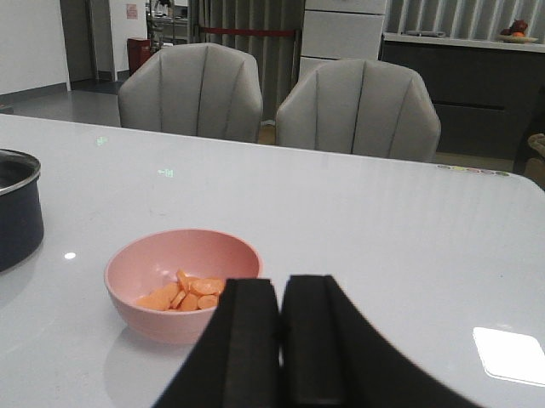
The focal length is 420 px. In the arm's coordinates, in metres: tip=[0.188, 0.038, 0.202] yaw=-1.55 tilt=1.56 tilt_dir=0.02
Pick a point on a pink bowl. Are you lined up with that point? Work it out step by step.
Pink bowl: pixel (174, 285)
Spot straight below the gripper: below the picture
Gap right in the picture ~ -0.094 m
Gap up in the picture ~ 0.254 m
Picture right, in the arm's axes = (cos(yaw), sin(yaw)) = (cos(-1.55), sin(-1.55)) = (0.021, -1.000)
Picture up, in the arm's axes = (-sin(yaw), cos(yaw)) = (1.000, 0.021)
Move = gap right * picture right + gap up * picture up = -0.094 * (0.021, -1.000) + 0.254 * (1.000, 0.021) = (0.252, 0.099) m
New position = tip + move = (0.188, 0.038) + (0.252, 0.099) = (0.440, 0.137) m
Length of the move = sqrt(0.252**2 + 0.099**2) = 0.271 m
Lined up (within 0.02 m)? 0.271 >= 0.02, so no
